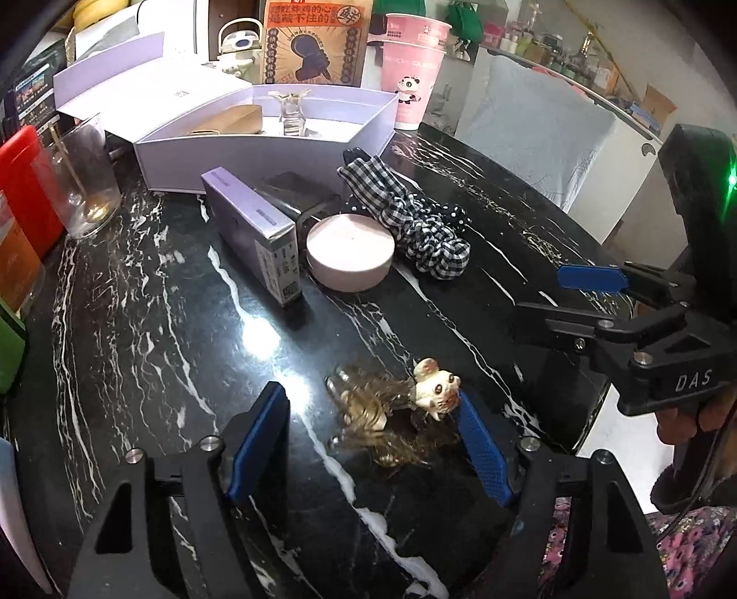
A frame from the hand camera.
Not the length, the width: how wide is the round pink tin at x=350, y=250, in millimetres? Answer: 48 millimetres
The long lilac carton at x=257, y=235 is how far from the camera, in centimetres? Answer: 11.4 centimetres
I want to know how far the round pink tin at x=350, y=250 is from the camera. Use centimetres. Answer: 14.9 centimetres
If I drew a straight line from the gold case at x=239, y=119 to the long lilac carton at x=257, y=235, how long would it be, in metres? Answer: 0.231 metres
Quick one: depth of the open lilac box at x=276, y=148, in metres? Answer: 0.164 metres
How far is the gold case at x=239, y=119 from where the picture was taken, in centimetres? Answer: 23.2 centimetres
